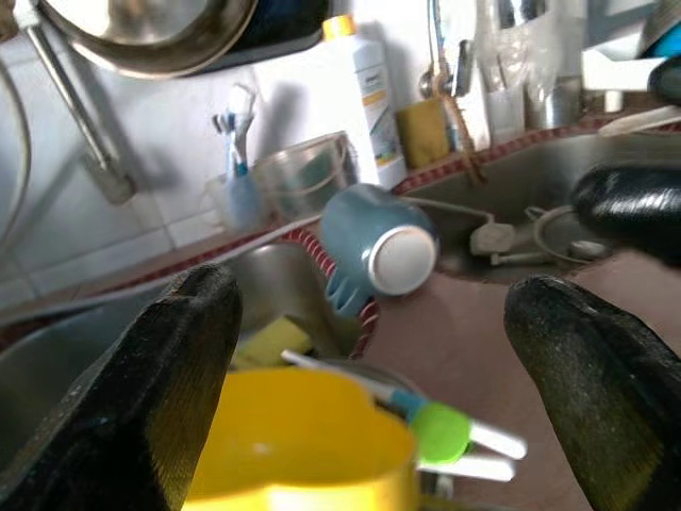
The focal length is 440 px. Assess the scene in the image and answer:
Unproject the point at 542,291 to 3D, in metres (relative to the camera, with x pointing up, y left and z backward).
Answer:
(-0.008, -0.042, -0.090)

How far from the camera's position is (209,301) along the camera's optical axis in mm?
83

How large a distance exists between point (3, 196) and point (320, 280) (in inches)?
16.04

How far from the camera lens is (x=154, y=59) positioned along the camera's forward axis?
0.491 metres

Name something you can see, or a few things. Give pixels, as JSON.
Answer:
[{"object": "cup", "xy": [299, 442]}]

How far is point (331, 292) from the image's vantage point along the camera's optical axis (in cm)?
38.5

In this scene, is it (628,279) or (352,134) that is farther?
(352,134)

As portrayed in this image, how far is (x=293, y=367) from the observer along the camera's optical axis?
0.208 metres

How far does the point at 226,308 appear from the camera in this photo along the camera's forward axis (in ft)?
0.302

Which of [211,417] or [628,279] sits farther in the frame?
[628,279]

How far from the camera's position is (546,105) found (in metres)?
0.661

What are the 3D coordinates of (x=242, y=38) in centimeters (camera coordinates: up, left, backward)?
(26.2, 12.2, -52.1)

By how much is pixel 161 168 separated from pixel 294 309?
0.261 meters

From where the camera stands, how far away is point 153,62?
496 millimetres

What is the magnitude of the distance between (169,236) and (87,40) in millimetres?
255

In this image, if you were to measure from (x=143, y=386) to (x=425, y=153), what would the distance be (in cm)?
64.3

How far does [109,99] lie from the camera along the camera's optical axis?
530 mm

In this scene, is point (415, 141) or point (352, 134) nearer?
point (352, 134)
